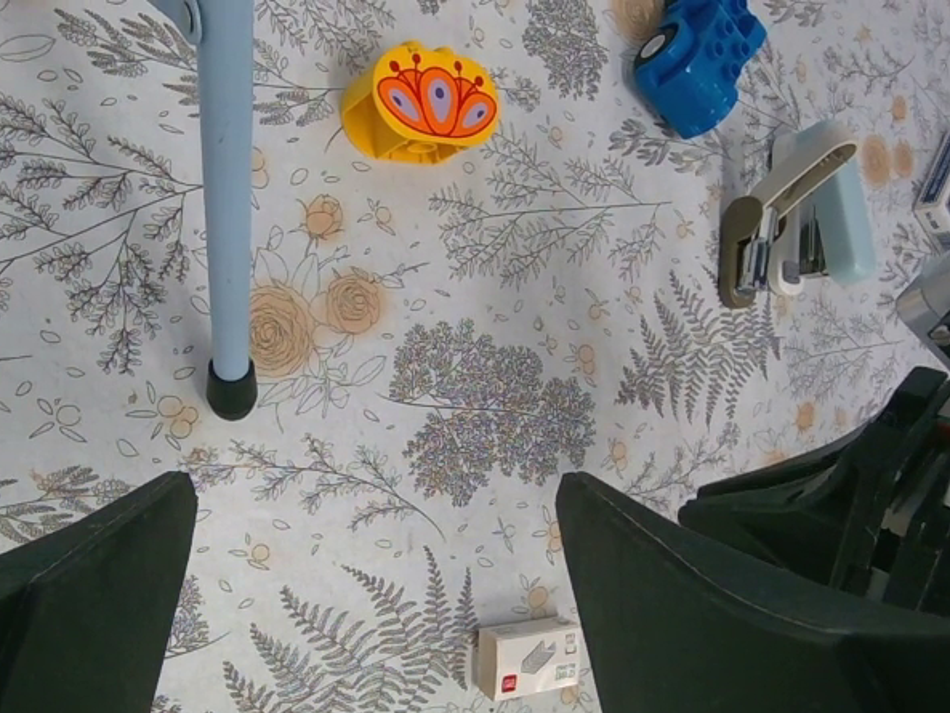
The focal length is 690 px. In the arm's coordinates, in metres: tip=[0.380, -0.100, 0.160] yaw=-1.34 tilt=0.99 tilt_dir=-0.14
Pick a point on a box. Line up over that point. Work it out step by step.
Box: pixel (529, 649)
Going straight down, the gripper lands at: (205, 443)
Gap right in the image ≈ 0.157 m
Gap up in the image ≈ -0.106 m
Image right, in the arm's axes = (cos(yaw), sin(yaw)) = (cos(-1.34), sin(-1.34)) = (0.229, -0.973)
Image up, in the arm's axes = (-sin(yaw), cos(yaw)) = (0.973, 0.229)
Move = gap right × image right + gap up × image up = 0.157 × (0.229, -0.973) + (-0.106) × (0.973, 0.229) = (-0.067, -0.177) m
Target = tip + move = (0.380, -0.100) + (-0.067, -0.177) = (0.313, -0.277) m
Distance to move = √((-0.067)² + (-0.177)²) = 0.189 m
Lined up before the move (within 0.02 m)? 0.189 ≥ 0.02, so no
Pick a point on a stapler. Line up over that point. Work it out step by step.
Stapler: pixel (793, 228)
Going straight down, the gripper lands at: (205, 443)
Gap right in the image ≈ 0.360 m
Gap up in the image ≈ 0.127 m
Image right, in the arm's axes = (cos(yaw), sin(yaw)) = (cos(-1.34), sin(-1.34)) = (0.229, -0.973)
Image up, in the arm's axes = (-sin(yaw), cos(yaw)) = (0.973, 0.229)
Move = gap right × image right + gap up × image up = 0.360 × (0.229, -0.973) + 0.127 × (0.973, 0.229) = (0.206, -0.321) m
Target = tip + move = (0.380, -0.100) + (0.206, -0.321) = (0.586, -0.421) m
Distance to move = √(0.206² + (-0.321)²) = 0.381 m
Lined up before the move (within 0.02 m)? 0.381 ≥ 0.02, so no
